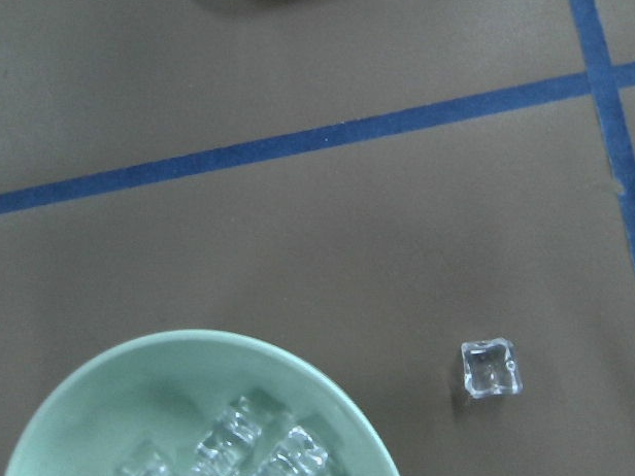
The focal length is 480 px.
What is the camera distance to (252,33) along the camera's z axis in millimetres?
219

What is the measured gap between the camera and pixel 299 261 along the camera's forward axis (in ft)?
0.676

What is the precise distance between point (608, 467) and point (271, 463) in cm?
13.0

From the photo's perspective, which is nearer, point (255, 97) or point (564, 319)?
point (564, 319)

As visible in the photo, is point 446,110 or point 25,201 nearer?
point 446,110

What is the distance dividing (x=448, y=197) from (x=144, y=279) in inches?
5.48

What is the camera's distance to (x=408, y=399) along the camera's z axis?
194 mm

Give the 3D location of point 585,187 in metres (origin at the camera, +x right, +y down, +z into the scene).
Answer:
(0.107, -0.020, 0.190)

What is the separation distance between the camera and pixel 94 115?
0.750 ft

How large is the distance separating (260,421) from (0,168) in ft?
0.578

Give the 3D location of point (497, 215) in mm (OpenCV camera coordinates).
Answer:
(74, -9, 194)

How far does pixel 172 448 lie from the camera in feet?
0.638

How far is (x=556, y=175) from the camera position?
0.192 metres

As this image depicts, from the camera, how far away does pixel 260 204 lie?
21.1 centimetres

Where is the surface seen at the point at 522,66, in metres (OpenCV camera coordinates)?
(0.085, -0.072, 0.198)

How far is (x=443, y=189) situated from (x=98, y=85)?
16.9cm

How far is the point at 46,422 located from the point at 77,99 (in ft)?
0.491

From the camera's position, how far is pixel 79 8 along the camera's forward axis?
235 millimetres

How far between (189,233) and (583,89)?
0.178 meters

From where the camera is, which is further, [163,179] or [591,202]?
[163,179]

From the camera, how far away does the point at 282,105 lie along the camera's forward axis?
0.700 ft
